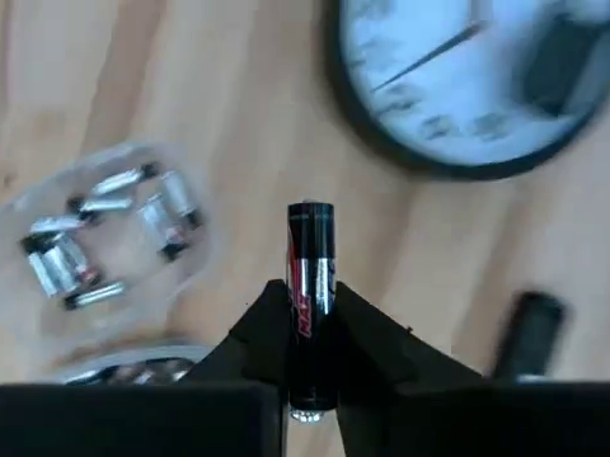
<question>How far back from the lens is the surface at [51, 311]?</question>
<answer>29.9 cm.</answer>
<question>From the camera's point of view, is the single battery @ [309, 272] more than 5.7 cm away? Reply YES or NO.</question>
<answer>YES.</answer>
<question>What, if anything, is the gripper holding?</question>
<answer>The gripper is holding a mostly black battery with red lettering.</answer>
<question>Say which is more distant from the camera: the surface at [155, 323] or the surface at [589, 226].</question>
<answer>The surface at [589, 226].</answer>
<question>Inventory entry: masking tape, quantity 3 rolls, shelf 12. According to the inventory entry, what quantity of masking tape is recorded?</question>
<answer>3 rolls</answer>
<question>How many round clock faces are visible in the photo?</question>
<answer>One</answer>
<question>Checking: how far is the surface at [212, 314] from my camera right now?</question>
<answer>32.1 cm.</answer>
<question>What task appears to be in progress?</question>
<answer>Picking up or sorting batteries</answer>
